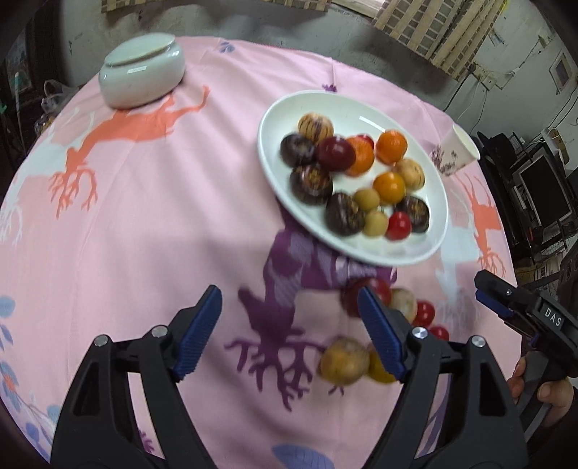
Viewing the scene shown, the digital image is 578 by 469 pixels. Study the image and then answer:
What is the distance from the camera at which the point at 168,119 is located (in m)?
0.222

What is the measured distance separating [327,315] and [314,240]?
2.83 inches

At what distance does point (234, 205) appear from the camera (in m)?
0.200

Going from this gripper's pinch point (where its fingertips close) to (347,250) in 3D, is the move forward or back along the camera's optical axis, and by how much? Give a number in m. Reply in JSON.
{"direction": "forward", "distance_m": 0.042}

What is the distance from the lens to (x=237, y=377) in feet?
0.465

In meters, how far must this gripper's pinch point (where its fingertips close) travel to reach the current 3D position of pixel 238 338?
0.069

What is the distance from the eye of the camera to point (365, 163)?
227mm

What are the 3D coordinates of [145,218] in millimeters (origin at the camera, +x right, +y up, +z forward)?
(-130, 11, 172)

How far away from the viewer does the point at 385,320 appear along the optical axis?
0.269ft

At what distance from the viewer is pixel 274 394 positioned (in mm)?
142

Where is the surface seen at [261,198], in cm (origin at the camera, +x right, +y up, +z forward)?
(-2.7, 2.9, 20.9)

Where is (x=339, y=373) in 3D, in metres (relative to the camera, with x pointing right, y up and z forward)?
(0.039, -0.110, 0.141)

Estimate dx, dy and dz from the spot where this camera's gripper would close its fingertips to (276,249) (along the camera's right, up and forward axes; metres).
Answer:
(-0.010, 0.018, 0.060)

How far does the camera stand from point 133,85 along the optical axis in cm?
18.9

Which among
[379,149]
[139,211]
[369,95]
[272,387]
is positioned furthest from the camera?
[369,95]

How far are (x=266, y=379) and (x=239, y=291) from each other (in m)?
0.076

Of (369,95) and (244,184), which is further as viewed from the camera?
(369,95)

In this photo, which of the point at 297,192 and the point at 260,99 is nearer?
the point at 297,192

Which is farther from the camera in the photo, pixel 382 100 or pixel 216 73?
pixel 382 100

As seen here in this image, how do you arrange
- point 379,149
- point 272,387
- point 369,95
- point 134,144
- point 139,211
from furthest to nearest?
point 369,95 → point 379,149 → point 134,144 → point 139,211 → point 272,387

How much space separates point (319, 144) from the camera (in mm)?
203

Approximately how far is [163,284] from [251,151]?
160mm

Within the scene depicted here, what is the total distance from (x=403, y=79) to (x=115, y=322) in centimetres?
120.6

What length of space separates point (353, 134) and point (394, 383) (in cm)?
31.6

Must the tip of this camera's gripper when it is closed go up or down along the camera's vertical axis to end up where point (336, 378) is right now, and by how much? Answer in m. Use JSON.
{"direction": "down", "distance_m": 0.081}

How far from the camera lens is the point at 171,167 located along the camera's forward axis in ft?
0.648

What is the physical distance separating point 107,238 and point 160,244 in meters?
0.058
